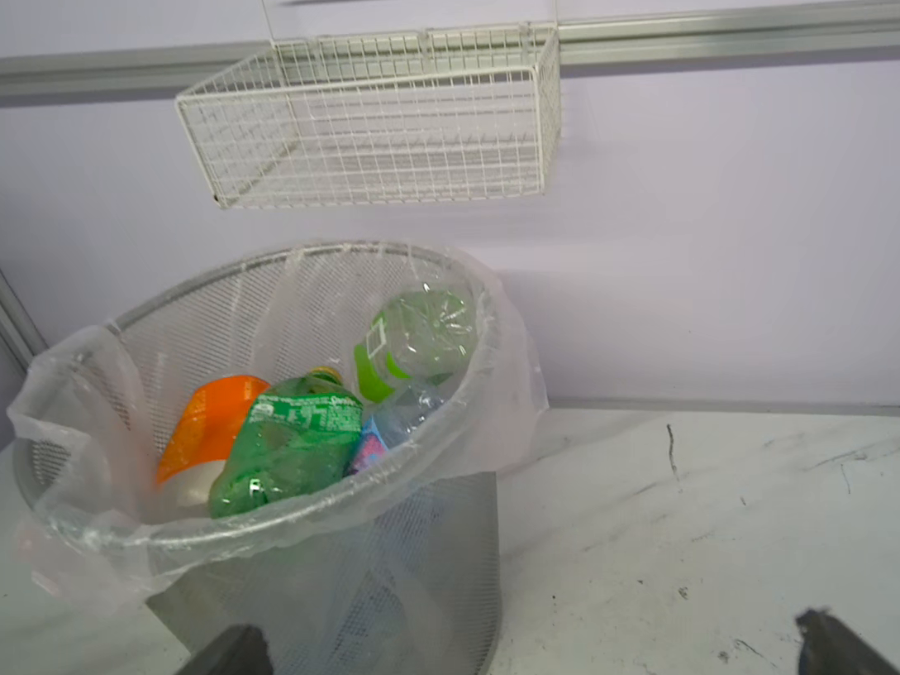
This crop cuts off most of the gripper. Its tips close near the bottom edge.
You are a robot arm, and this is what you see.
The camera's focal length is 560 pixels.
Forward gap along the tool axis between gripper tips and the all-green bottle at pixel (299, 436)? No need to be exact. about 21 cm
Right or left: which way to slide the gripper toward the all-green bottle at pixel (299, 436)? left
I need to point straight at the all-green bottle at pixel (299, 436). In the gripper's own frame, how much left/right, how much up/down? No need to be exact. left: 13 cm, down: 12 cm
